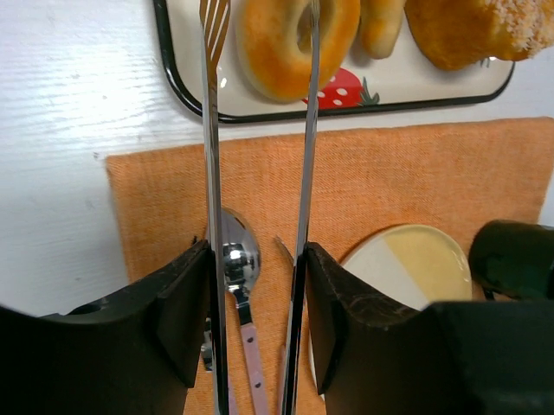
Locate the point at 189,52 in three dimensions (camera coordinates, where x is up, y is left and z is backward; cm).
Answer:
(11.0, 5.6, -23.3)

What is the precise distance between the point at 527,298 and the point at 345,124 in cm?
25.1

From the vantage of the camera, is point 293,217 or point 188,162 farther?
point 293,217

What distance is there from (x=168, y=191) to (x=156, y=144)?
3.4 centimetres

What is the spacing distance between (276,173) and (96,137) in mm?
129

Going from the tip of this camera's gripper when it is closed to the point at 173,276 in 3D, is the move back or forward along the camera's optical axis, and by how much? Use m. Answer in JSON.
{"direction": "back", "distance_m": 0.049}

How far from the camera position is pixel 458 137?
1.078 ft

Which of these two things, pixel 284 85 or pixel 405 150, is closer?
pixel 284 85

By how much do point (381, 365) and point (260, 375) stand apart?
26.3cm

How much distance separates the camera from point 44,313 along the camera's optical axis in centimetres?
22.6

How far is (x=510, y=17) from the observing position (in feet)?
0.80

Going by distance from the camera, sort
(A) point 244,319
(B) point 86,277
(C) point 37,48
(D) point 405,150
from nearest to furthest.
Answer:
(C) point 37,48
(B) point 86,277
(A) point 244,319
(D) point 405,150

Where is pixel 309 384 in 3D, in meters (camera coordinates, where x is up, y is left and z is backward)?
(-0.163, -0.037, -0.317)

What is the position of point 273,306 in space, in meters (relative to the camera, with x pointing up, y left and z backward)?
(-0.081, -0.002, -0.288)

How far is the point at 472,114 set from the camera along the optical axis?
1.171ft

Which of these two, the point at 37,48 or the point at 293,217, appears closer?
the point at 37,48

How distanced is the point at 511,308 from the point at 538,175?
1.488 ft

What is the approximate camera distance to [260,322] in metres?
0.29

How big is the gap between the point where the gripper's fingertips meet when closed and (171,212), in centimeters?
11.2

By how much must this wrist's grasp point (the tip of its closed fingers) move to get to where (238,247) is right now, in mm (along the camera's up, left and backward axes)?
(-11, 19, -107)

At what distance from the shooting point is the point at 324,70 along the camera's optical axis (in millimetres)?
238

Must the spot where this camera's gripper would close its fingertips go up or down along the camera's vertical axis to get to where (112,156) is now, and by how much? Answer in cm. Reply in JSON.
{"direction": "up", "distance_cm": 5.2}

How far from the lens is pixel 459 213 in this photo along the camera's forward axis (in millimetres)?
364

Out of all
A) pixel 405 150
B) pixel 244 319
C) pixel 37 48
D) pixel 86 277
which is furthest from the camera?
pixel 405 150

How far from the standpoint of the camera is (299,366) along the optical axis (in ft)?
1.01

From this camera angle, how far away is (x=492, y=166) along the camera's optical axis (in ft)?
1.19

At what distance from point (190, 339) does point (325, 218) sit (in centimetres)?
20.1
